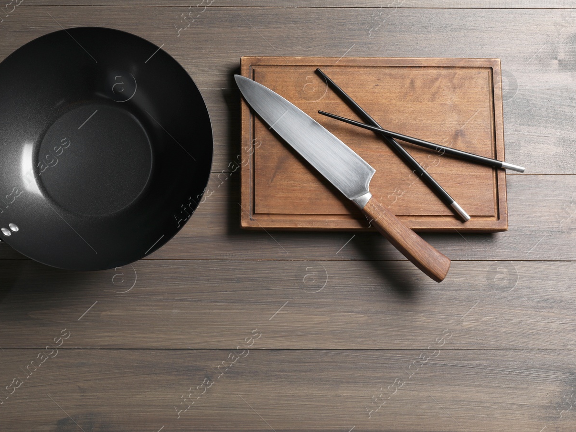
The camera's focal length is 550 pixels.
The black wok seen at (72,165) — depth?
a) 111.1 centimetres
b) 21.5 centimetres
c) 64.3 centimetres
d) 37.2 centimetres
c
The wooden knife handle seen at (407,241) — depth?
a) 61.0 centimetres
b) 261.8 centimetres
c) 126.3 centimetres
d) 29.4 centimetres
a
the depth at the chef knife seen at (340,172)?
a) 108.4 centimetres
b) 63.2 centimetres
b
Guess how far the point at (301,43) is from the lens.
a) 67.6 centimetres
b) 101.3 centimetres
a
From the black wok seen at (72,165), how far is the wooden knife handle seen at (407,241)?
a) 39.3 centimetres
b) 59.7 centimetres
a
